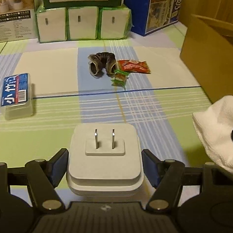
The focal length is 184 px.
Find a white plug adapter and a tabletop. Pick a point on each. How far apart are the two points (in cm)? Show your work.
White plug adapter: pixel (105, 160), depth ~ 13.0 cm
Tabletop: pixel (52, 55), depth ~ 42.0 cm
Difference in the image plane ~ 21.1 cm
Depth difference = 42.0 - 13.0 = 29.0 cm
Total distance = sqrt(difference in the image plane**2 + depth difference**2) = sqrt(21.1**2 + 29.0**2) = 35.9 cm
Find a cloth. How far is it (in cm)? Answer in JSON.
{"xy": [230, 129], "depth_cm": 16.2}
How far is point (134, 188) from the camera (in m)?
0.120
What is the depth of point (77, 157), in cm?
13.2
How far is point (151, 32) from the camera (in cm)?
55.0
